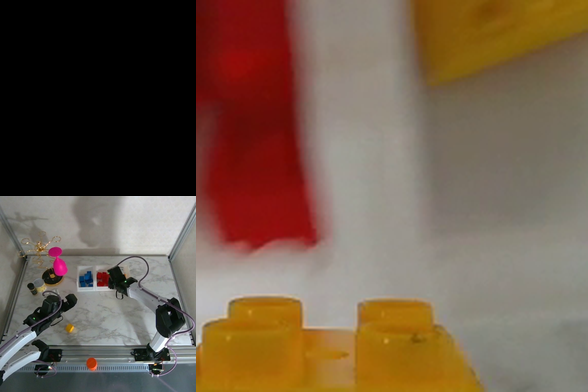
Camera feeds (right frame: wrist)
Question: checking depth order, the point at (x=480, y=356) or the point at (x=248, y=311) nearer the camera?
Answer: The point at (x=248, y=311)

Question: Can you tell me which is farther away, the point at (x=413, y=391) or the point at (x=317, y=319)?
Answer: The point at (x=317, y=319)

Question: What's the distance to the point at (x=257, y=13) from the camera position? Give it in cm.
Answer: 20 cm

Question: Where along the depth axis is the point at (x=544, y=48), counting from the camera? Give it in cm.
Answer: 24 cm

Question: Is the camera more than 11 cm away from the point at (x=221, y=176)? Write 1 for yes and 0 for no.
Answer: 1

